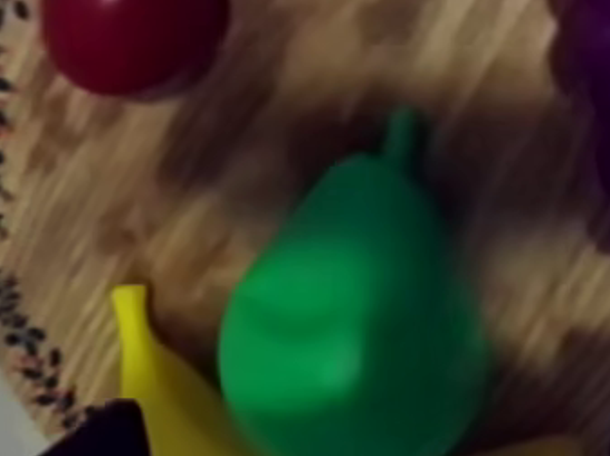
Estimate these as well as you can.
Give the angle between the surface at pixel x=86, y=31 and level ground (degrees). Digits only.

20

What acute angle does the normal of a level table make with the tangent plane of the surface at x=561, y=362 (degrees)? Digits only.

90

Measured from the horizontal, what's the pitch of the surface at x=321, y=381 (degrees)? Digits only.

2

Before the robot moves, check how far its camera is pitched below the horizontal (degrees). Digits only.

68

